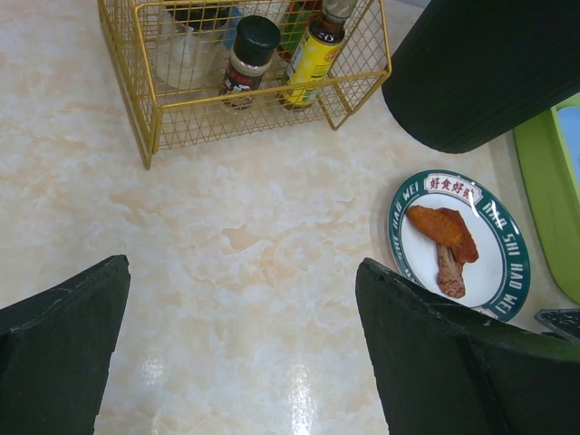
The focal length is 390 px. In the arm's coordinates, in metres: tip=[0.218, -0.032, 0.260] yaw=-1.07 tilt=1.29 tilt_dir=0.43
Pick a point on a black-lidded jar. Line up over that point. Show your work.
Black-lidded jar: pixel (256, 40)
Spot straight below the gripper: (174, 341)
Offset right in the picture ≈ 0.042 m
Offset up in the picture ≈ 0.243 m
Picture right, in the arm's axes = (cos(yaw), sin(yaw)) = (cos(-1.07), sin(-1.07)) = (0.480, -0.877)
Picture up, in the arm's axes = (-sin(yaw), cos(yaw)) = (0.877, 0.480)
Move = offset right * picture right + offset up * picture up = 0.042 * (0.480, -0.877) + 0.243 * (0.877, 0.480) = (0.233, 0.080) m
New position = tip + move = (0.218, -0.032) + (0.233, 0.080) = (0.451, 0.048) m
Distance to move = sqrt(0.233^2 + 0.080^2) = 0.246 m
Lined up before moving (within 0.02 m)? 0.246 >= 0.02, so no
